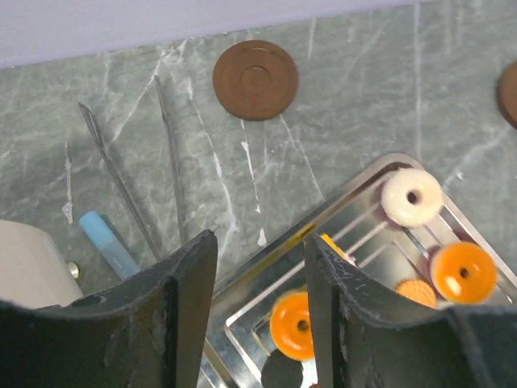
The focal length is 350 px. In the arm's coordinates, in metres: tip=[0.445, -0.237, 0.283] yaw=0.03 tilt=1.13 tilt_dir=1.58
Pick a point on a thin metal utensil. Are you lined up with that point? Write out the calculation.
Thin metal utensil: at (88, 116)
Going straight down, the gripper lands at: (260, 266)
Gap right in the picture ≈ -0.222 m
Gap up in the picture ≈ 0.184 m
Picture right, in the arm's axes = (cos(yaw), sin(yaw)) = (cos(0.03), sin(0.03)) = (1.000, 0.030)
Picture up, in the arm's axes = (-sin(yaw), cos(yaw)) = (-0.030, 1.000)
Move = gap right · picture right + gap up · picture up = -0.222 · (1.000, 0.030) + 0.184 · (-0.030, 1.000) = (-0.228, 0.177) m
Target = tip + move = (0.445, -0.237) + (-0.228, 0.177) = (0.217, -0.060) m
Length of the move = √((-0.228)² + 0.177²) = 0.289 m
Lined up (within 0.02 m)? 0.289 ≥ 0.02, so no
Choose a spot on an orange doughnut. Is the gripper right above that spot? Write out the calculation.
Orange doughnut: at (291, 322)
Going straight down, the gripper lands at: (260, 266)
Gap right in the picture ≈ 0.034 m
Gap up in the picture ≈ -0.061 m
Picture right, in the arm's axes = (cos(yaw), sin(yaw)) = (cos(0.03), sin(0.03)) = (1.000, 0.030)
Picture up, in the arm's axes = (-sin(yaw), cos(yaw)) = (-0.030, 1.000)
Move = gap right · picture right + gap up · picture up = 0.034 · (1.000, 0.030) + (-0.061) · (-0.030, 1.000) = (0.036, -0.060) m
Target = tip + move = (0.445, -0.237) + (0.036, -0.060) = (0.481, -0.297) m
Length of the move = √(0.036² + (-0.060)²) = 0.070 m
Lined up (within 0.02 m)? 0.070 ≥ 0.02, so no
